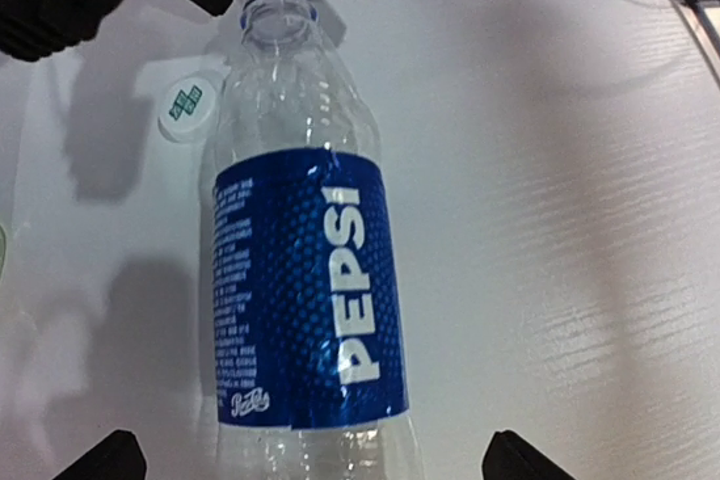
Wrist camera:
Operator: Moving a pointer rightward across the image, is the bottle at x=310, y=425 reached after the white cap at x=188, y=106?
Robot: Yes.
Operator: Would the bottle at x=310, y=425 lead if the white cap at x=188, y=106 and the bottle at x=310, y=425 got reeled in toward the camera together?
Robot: Yes.
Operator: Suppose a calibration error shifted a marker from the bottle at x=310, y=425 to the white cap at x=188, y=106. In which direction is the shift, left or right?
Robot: Left.
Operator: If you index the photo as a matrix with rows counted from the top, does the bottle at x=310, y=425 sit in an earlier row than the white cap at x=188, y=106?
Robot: No.
